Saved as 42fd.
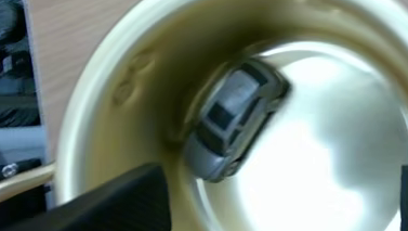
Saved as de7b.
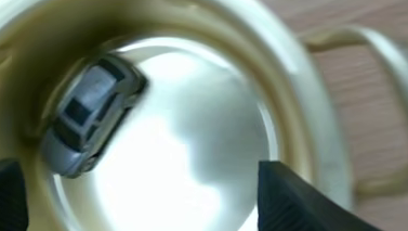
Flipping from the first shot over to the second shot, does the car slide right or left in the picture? left
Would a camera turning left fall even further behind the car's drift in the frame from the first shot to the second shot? no
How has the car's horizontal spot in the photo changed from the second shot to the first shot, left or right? right
